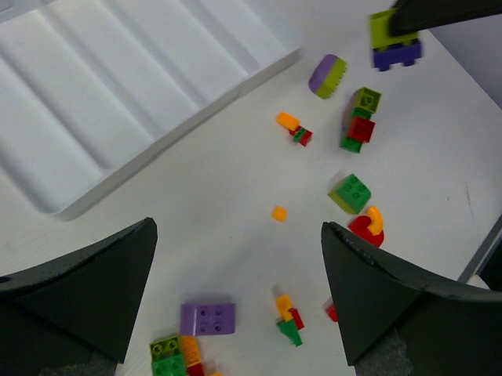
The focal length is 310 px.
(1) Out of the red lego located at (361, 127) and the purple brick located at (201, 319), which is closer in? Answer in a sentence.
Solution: The nearer to the camera, of the red lego located at (361, 127) and the purple brick located at (201, 319), is the purple brick.
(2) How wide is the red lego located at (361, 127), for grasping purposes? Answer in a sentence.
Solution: The red lego located at (361, 127) has a width of 3.6 centimeters.
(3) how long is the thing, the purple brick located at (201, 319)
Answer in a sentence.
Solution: The estimated length of the purple brick located at (201, 319) is 5.9 centimeters.
